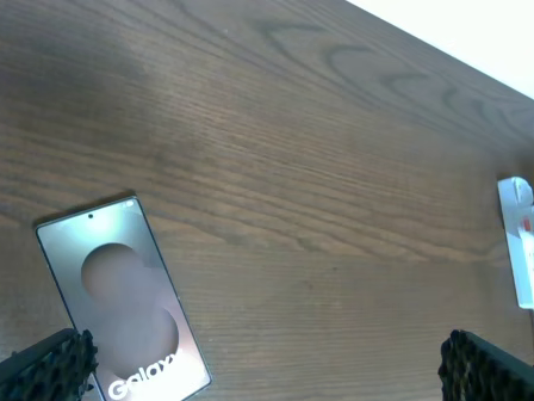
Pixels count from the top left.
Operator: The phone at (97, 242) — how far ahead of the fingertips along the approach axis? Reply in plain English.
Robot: The forward distance from the fingertips along the tool axis to the phone at (97, 242) is 17.8 centimetres.
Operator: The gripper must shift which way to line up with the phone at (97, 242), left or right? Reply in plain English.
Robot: To reach the phone at (97, 242), the hand has to go left.
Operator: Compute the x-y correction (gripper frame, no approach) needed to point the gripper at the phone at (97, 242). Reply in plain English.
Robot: The sideways and vertical offset from the gripper's axis to the phone at (97, 242) is 12.8 centimetres left and 7.2 centimetres down.
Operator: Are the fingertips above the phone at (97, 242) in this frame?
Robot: No.
